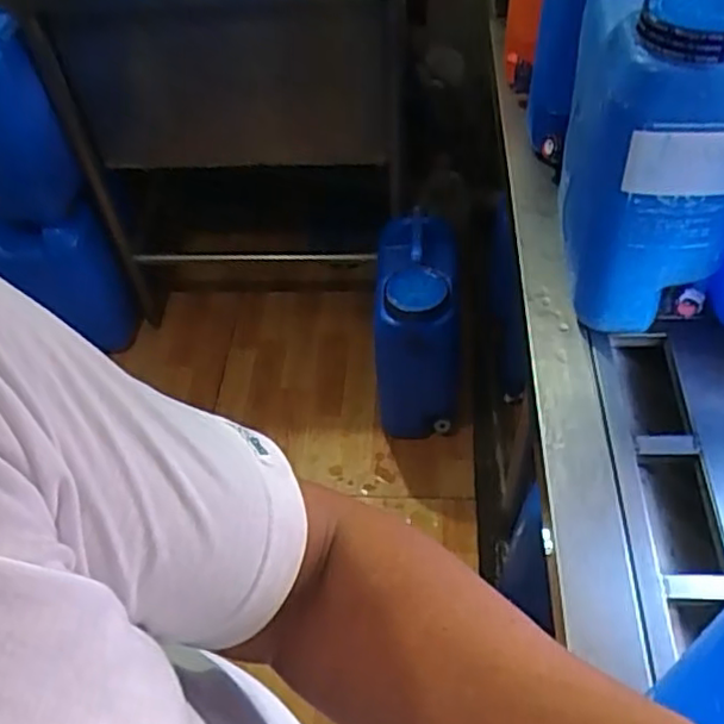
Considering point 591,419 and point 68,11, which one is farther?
point 68,11

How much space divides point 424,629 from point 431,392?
1.230 metres

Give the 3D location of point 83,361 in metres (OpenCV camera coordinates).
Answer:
(-0.102, 0.000, 0.269)

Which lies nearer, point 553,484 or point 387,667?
point 387,667

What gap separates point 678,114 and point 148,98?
104.4 centimetres

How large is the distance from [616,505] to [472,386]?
1.018 meters

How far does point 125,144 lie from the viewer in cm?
154.2

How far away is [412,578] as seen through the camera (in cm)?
32.9

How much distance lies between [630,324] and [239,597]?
2.625ft

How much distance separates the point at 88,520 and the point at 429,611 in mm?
153

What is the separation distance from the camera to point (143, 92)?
1.415 meters

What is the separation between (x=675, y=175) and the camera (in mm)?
774

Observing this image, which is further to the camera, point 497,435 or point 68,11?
point 497,435

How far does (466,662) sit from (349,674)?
0.189ft

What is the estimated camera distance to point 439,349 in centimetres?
150.0

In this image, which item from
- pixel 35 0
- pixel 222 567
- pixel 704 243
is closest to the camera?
pixel 222 567

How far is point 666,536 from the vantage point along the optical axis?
860 mm

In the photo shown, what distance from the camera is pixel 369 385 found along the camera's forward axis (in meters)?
1.734

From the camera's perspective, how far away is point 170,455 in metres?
0.283

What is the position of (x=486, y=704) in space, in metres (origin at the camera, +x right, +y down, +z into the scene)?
(0.051, 0.139, 0.297)

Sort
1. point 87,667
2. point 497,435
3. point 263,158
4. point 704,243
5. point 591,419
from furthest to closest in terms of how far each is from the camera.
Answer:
1. point 497,435
2. point 263,158
3. point 591,419
4. point 704,243
5. point 87,667

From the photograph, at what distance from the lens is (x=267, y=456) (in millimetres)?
341

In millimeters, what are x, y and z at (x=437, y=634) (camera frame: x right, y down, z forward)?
(32, 116, 313)
